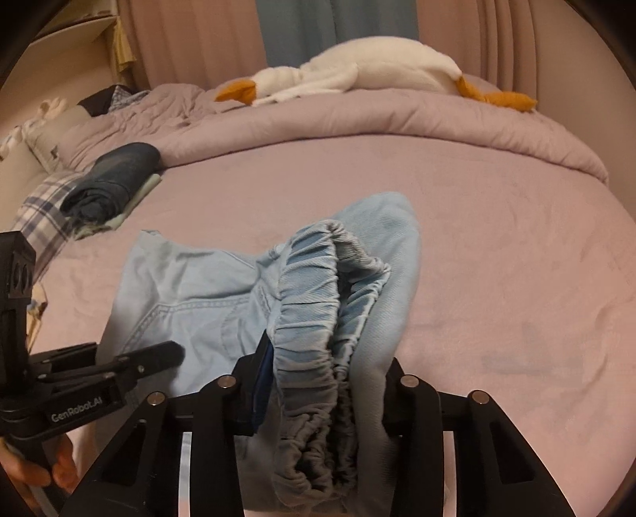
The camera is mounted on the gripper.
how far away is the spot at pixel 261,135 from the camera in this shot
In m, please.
0.431 m
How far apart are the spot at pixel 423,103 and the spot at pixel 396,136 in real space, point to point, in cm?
9.9 cm
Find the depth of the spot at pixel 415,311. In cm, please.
17.4 cm
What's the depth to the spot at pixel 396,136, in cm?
40.2 cm
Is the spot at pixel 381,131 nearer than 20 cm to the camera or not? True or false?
False
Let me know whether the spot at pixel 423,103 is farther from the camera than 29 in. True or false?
False
